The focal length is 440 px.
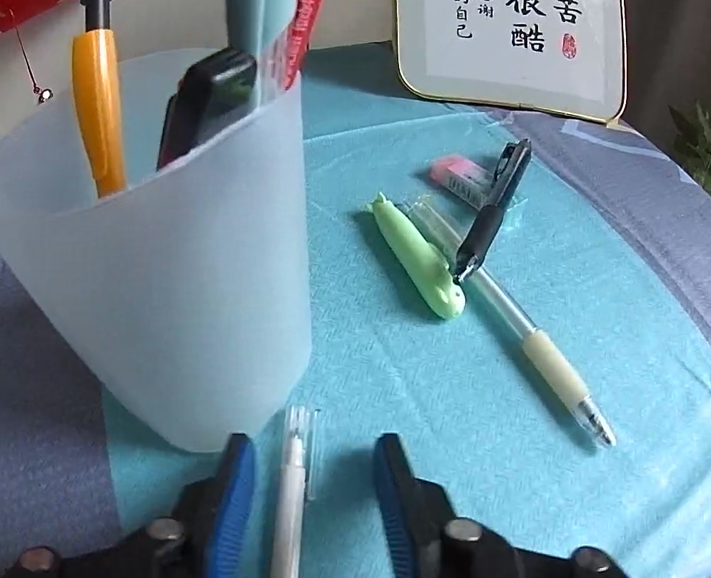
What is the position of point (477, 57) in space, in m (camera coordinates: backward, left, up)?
(-0.272, -0.089, 0.167)

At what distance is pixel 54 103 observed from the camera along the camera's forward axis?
0.08 m

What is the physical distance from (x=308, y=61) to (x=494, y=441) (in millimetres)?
332

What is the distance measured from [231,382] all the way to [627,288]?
6.96 inches

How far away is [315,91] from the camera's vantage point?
0.953ft

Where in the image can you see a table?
(707, 271)

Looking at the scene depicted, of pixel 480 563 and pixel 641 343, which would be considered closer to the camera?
pixel 480 563

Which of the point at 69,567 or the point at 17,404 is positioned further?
the point at 17,404

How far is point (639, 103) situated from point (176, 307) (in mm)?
885

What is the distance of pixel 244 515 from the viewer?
0.321 ft

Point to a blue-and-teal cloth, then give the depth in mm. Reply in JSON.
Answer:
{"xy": [388, 385], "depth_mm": 140}

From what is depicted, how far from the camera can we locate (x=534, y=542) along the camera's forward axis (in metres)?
0.10

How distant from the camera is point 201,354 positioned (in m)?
0.09

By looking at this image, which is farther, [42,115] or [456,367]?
[456,367]

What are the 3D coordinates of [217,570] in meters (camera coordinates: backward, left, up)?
(-0.067, 0.026, -0.053)

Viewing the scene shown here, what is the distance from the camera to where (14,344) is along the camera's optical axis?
0.14 metres

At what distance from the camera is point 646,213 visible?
21.8cm

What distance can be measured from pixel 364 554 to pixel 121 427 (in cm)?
8.8

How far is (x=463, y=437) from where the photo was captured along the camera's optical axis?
0.13m
